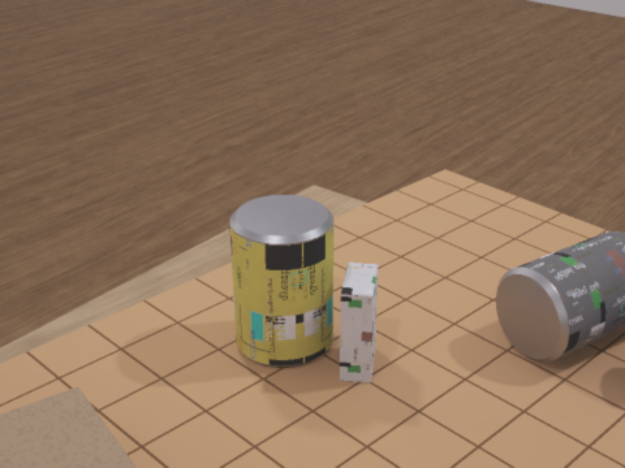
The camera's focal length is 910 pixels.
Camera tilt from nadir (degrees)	62
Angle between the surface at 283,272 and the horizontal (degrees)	90
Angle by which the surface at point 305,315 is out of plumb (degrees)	0
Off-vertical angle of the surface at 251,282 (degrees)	0
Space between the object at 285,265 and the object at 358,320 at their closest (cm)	1.0
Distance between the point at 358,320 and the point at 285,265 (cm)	6.3
